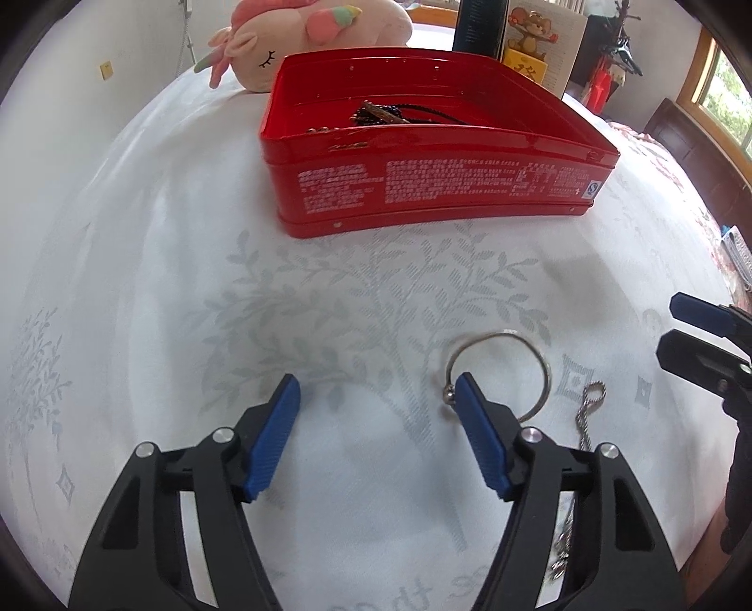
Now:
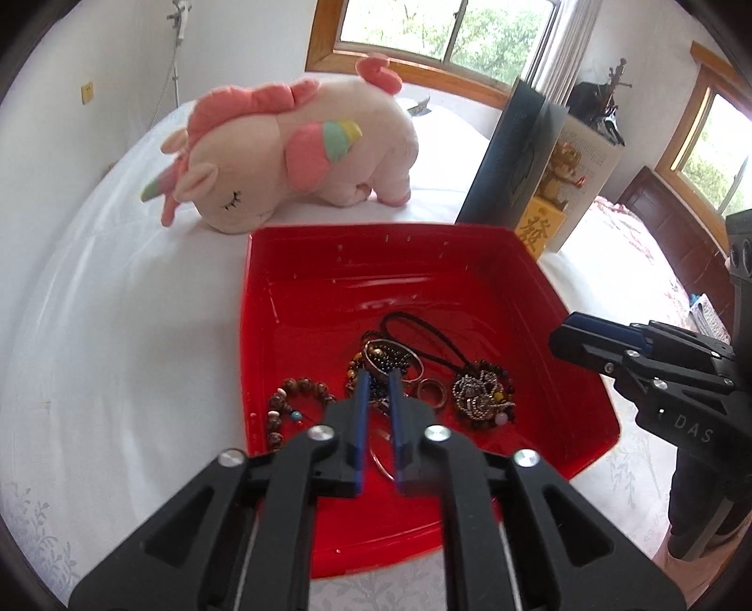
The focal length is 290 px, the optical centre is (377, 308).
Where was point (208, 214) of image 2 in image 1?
[247, 77]
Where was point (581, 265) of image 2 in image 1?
hidden
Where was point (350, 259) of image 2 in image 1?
[361, 77]
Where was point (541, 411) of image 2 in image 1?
hidden
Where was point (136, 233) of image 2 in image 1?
[183, 113]
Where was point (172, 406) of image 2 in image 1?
[207, 169]
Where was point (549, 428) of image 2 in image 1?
hidden
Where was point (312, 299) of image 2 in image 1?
[332, 105]
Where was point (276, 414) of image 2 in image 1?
hidden
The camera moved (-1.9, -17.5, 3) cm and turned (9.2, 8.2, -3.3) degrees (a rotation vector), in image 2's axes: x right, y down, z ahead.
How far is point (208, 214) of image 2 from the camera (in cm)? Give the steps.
Match in image 1: (247, 77)
Lens distortion: too large to triangulate
Depth by eye ≈ 24.6 cm
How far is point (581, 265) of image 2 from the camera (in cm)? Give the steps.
Match in image 1: hidden, so can't triangulate
Depth by eye ≈ 38.7 cm
